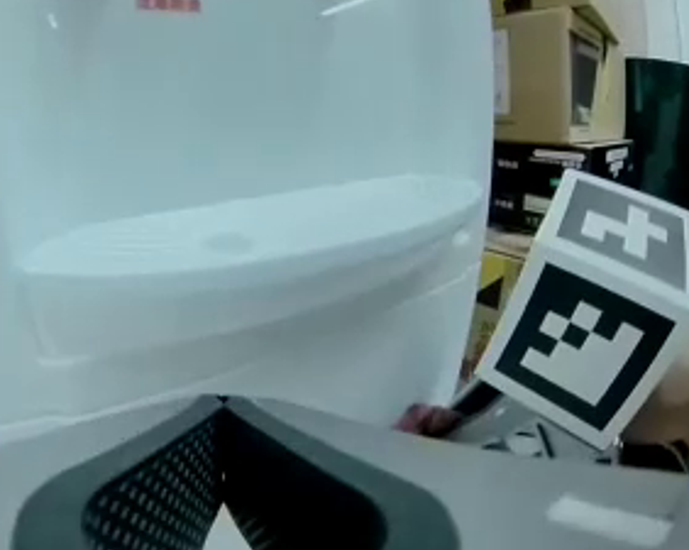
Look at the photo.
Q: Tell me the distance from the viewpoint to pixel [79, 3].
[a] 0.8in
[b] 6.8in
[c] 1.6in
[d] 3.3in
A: [d] 3.3in
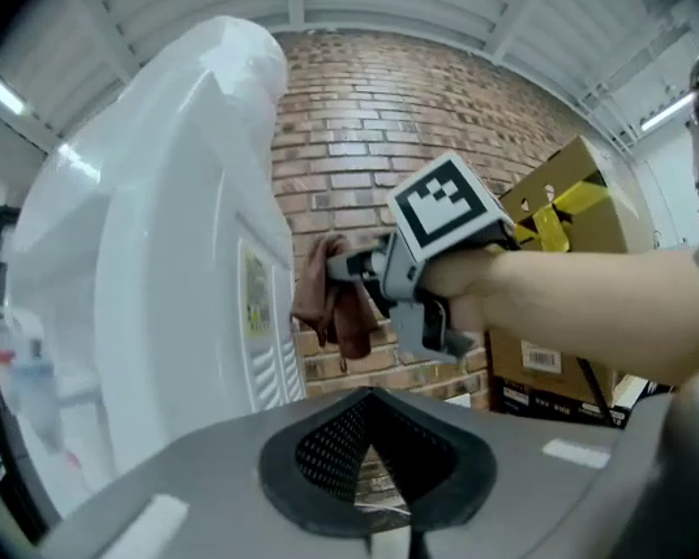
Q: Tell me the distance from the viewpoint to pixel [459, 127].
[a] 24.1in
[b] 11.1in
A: [a] 24.1in
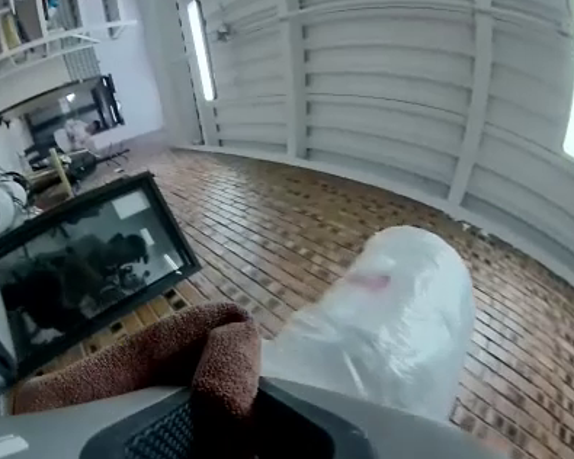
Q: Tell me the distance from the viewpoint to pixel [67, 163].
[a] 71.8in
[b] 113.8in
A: [a] 71.8in
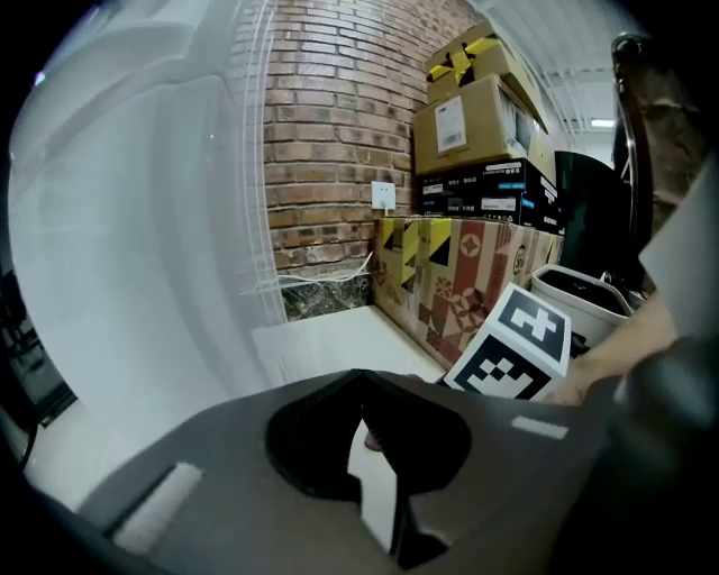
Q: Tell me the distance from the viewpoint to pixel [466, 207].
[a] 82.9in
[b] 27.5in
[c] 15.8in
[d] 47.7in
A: [c] 15.8in
